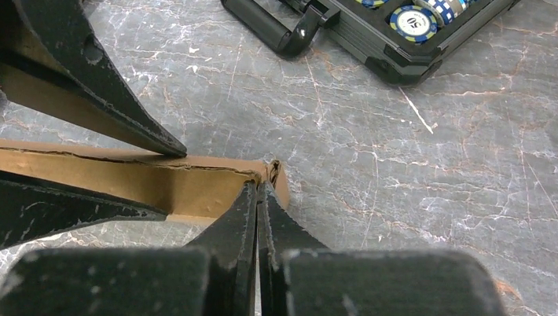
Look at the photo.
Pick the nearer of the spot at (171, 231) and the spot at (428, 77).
The spot at (171, 231).

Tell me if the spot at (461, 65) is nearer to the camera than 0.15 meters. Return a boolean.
False

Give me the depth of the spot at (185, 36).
About 0.369 meters.

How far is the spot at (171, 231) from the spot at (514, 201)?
About 0.286 meters.

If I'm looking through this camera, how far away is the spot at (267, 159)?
About 0.310 meters.

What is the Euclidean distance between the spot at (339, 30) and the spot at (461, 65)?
About 0.128 meters.

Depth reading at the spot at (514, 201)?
About 0.289 meters.

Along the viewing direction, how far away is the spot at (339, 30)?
About 0.321 meters.

